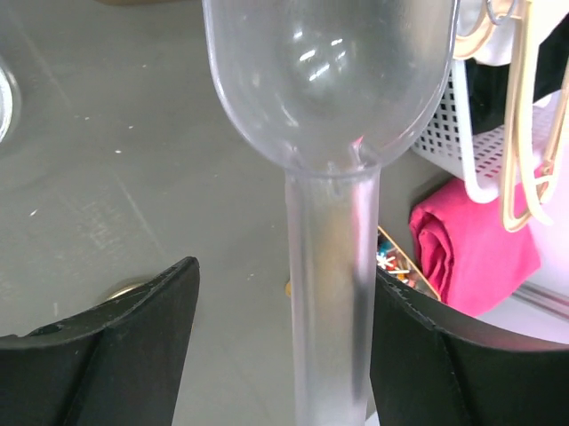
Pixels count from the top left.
**Is the gap between the fingertips and the scoop at x=331, y=84 smaller than 20 cm?**
yes

